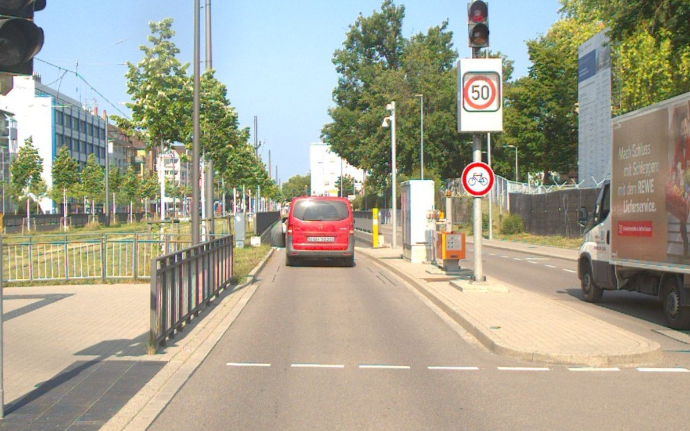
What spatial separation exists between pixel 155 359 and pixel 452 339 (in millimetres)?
3721

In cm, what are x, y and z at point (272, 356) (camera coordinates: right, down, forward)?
(-75, 138, 967)

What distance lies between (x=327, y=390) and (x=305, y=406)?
2.29ft

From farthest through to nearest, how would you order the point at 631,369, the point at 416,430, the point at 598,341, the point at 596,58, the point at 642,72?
the point at 642,72
the point at 596,58
the point at 598,341
the point at 631,369
the point at 416,430

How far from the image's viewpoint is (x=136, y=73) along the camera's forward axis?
21.8 metres

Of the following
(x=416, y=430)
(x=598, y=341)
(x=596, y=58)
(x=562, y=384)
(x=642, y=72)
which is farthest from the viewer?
(x=642, y=72)

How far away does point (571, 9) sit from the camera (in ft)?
209

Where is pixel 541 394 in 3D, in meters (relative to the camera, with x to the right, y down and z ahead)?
(1.65, 1.43, 7.91)

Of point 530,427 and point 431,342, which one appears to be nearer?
point 530,427

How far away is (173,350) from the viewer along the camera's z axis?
9.84 metres

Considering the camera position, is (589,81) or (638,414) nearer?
(638,414)

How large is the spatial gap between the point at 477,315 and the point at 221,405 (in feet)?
19.6

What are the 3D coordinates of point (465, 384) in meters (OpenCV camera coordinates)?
(1.05, 1.41, 8.24)

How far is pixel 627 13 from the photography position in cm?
3503

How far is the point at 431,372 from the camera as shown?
8.82m

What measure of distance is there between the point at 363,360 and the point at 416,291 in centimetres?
819

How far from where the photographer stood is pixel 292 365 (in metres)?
9.14

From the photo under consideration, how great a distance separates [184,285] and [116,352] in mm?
2100

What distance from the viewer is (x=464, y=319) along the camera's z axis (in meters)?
12.7

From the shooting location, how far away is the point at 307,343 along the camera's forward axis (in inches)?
425

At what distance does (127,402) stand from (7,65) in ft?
8.34

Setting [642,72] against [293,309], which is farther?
[642,72]

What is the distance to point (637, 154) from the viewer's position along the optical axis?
14.0m
